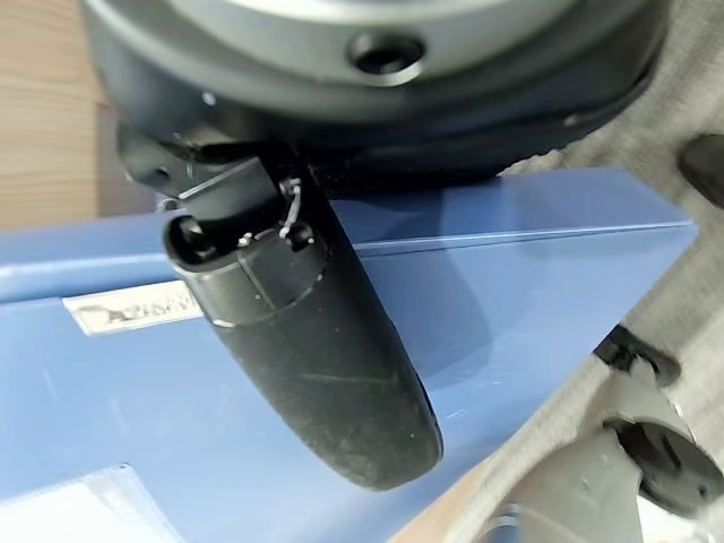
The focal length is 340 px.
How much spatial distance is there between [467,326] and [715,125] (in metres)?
0.610

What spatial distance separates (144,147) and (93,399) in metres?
0.077

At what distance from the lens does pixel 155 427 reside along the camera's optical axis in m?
0.103

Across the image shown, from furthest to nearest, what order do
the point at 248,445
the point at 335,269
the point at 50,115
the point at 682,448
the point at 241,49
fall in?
the point at 682,448 > the point at 50,115 > the point at 248,445 > the point at 335,269 > the point at 241,49

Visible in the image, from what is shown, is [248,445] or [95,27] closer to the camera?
[95,27]

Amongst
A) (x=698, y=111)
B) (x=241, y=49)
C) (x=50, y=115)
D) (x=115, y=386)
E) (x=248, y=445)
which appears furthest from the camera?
(x=698, y=111)

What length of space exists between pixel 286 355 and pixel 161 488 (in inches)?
4.18

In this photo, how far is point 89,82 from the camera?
219 millimetres

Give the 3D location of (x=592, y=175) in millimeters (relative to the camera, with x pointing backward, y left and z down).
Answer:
(-129, -87, -40)

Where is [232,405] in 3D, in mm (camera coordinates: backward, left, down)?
(-107, 39, 38)

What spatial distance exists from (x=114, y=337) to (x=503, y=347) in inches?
5.25

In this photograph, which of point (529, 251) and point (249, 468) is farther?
point (249, 468)

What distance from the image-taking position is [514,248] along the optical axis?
0.338ft

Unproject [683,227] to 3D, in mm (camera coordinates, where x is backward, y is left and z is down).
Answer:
(-135, -128, -22)

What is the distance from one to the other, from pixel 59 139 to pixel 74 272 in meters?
0.210

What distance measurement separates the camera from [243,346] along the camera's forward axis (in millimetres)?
59

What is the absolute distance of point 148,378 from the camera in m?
0.093

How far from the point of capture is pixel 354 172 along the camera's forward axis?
0.073 m

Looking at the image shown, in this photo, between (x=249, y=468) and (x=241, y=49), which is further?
(x=249, y=468)

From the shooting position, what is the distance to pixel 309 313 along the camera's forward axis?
0.060 meters

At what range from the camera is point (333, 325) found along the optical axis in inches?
2.49

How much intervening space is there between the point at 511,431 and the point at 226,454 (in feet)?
0.635

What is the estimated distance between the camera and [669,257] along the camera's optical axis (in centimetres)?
14.1
